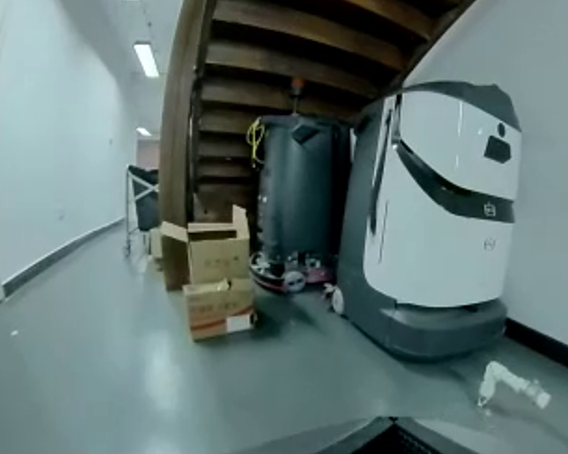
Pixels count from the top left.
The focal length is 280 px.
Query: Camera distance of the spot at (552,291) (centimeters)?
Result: 79.5 centimeters.
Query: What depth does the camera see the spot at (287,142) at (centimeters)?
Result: 166.5 centimeters.
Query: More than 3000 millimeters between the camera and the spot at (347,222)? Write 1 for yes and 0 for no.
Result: 0
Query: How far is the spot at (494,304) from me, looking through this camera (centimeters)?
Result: 90.8 centimeters.
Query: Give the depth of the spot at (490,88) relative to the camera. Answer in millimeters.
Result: 812 millimeters.
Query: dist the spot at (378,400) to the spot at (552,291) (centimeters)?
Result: 89.3 centimeters.
